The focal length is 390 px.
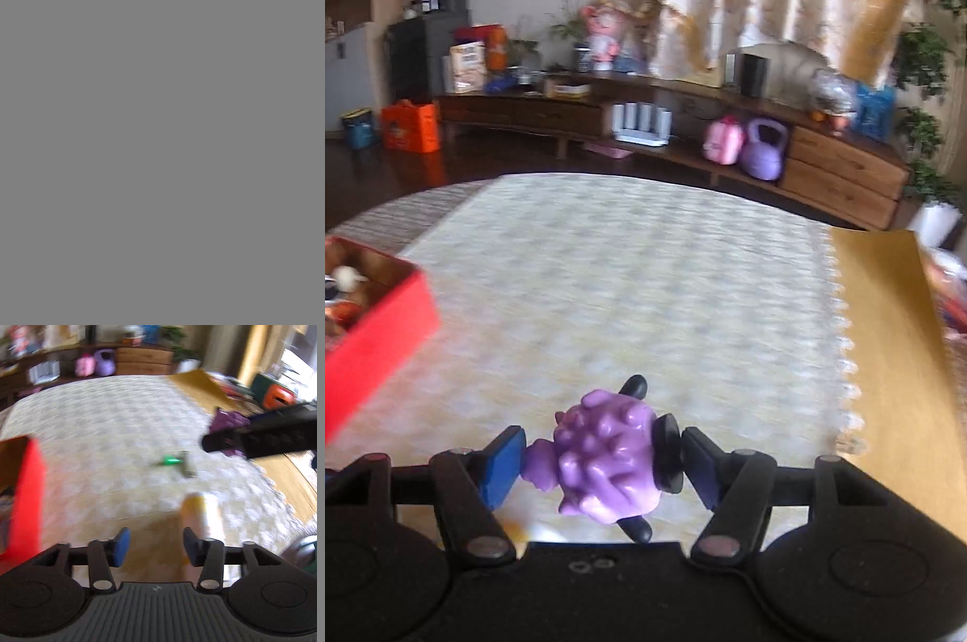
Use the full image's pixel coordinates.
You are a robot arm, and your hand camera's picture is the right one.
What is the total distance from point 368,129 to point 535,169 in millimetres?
1573

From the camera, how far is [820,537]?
0.055 metres

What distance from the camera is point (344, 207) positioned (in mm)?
1492

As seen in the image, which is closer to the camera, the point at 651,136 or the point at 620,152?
the point at 651,136

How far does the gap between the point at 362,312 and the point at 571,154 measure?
1.844 m

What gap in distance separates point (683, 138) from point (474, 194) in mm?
1553

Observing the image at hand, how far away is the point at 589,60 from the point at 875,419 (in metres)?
1.973

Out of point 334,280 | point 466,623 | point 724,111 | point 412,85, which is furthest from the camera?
point 412,85

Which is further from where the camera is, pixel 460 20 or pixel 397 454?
pixel 460 20

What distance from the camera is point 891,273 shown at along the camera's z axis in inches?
19.77

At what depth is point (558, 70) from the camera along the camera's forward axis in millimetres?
1704

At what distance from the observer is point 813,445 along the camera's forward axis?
0.293 metres

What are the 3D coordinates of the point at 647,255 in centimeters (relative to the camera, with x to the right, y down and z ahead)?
(0.2, -7.6, 45.9)

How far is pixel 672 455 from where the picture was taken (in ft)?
0.391

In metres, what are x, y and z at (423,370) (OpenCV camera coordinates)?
(-0.191, 0.041, 0.299)

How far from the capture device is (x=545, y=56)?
1.821 m

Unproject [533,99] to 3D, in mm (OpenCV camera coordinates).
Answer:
(-531, -1122, 1691)

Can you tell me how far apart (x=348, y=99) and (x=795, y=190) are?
3.219 meters

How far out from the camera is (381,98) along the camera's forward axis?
6.560 feet

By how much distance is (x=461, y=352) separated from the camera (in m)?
0.320

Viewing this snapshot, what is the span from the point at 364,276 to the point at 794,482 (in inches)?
18.08

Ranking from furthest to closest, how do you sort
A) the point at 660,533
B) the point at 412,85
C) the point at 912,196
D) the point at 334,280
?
the point at 412,85, the point at 912,196, the point at 334,280, the point at 660,533
